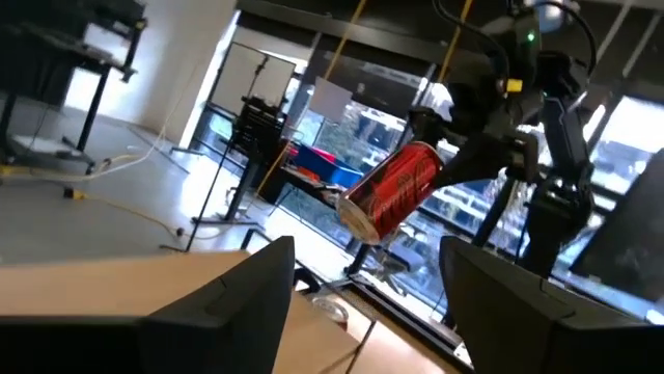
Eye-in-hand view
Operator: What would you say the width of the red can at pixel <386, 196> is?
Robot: 0.061 m
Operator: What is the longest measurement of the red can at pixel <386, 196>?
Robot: 0.129 m
